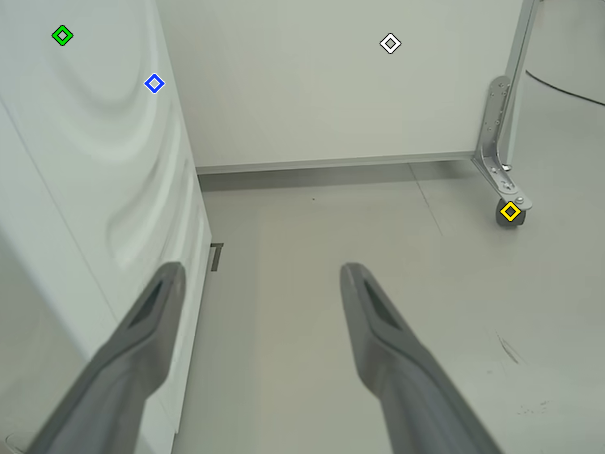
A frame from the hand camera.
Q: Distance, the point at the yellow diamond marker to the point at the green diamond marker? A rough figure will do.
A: ~78 centimeters
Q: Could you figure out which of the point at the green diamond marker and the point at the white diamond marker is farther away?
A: the point at the white diamond marker
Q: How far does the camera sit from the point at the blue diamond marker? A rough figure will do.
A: ~53 centimeters
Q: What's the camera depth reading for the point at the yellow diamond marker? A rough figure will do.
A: ~81 centimeters
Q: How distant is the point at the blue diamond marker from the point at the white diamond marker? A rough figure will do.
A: ~44 centimeters
